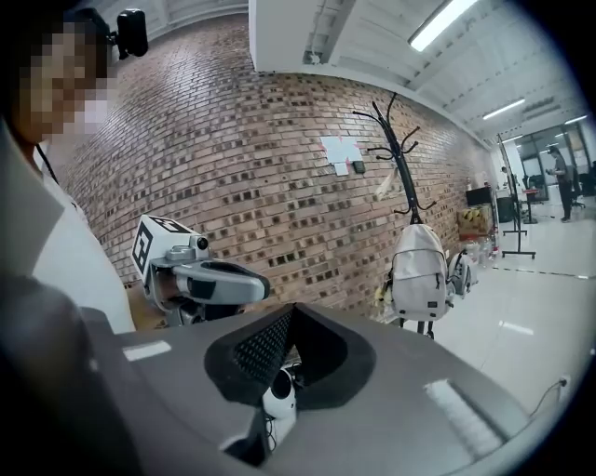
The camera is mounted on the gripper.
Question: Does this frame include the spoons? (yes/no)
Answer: no

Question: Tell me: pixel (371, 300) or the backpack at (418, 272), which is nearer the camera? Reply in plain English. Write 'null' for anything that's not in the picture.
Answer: Looks like the backpack at (418, 272).

